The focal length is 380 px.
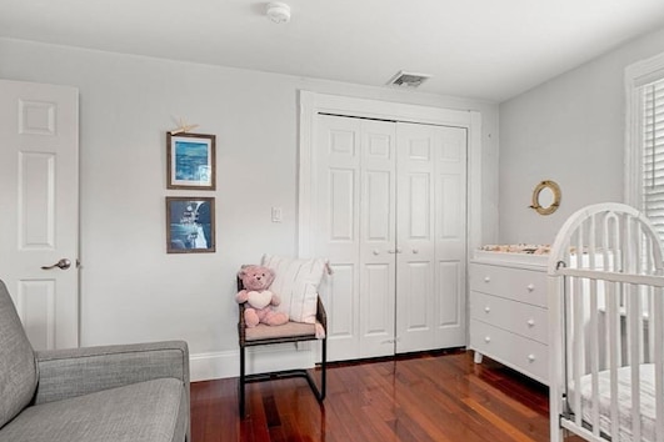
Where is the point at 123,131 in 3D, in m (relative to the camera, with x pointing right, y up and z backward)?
(-1.39, 0.60, -2.63)

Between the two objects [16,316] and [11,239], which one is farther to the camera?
[11,239]

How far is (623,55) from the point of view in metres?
2.33

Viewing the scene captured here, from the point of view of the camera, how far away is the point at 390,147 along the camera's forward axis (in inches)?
124

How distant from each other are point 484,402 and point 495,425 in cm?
27

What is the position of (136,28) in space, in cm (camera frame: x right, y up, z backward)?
(-113, 112, -229)

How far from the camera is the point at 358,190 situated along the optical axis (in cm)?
306

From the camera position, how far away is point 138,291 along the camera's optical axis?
2.64 meters

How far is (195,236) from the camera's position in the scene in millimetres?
2721

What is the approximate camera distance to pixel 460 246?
3.33 meters

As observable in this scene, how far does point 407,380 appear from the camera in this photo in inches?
104

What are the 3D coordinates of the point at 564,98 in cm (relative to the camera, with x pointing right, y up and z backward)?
(173, 92, -277)

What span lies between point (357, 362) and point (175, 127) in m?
2.23

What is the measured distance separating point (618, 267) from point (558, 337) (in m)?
0.50

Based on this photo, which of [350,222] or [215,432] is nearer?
[215,432]

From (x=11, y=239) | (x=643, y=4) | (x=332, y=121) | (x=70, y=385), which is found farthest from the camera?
(x=332, y=121)

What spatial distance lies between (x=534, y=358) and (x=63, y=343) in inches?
116

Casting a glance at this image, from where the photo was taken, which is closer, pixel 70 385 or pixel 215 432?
pixel 70 385

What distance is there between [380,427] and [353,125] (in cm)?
216

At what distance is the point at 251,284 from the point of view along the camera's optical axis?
2.49 m

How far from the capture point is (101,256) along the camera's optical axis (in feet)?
8.47

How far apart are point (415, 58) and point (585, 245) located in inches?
70.8

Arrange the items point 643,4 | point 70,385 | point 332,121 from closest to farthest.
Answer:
point 70,385, point 643,4, point 332,121
